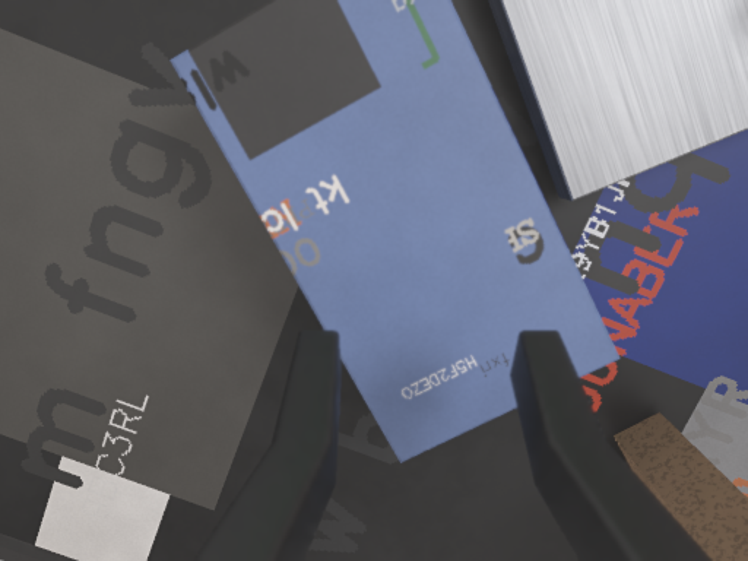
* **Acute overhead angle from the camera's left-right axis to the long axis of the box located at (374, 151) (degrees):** 62
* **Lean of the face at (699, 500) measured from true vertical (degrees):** 0
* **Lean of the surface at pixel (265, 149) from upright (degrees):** 90
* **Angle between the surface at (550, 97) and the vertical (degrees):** 90
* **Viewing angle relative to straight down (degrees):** 12
